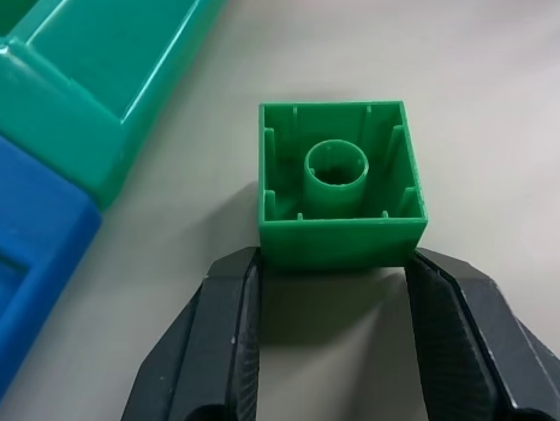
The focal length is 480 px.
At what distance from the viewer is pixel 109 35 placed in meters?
0.10

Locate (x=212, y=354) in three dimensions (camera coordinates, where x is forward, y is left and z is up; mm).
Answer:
(63, 9, -19)

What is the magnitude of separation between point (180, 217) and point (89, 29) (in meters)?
0.04

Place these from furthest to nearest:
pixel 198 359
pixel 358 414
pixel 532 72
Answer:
1. pixel 532 72
2. pixel 358 414
3. pixel 198 359

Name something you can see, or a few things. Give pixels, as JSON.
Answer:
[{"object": "small green block", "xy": [338, 183]}]

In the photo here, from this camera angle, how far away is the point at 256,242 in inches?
4.23

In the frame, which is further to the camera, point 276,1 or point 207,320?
point 276,1

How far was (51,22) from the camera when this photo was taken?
8.7cm

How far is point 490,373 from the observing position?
5.9 cm

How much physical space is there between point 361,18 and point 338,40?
13 millimetres

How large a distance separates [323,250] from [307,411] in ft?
0.10

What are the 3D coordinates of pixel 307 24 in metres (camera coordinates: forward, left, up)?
(0.148, -0.008, 0.057)

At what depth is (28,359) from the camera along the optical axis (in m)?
0.09

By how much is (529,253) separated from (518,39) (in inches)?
2.99

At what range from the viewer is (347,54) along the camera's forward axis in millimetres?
140

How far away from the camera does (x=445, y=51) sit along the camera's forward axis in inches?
5.50

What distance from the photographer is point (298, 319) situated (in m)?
0.10
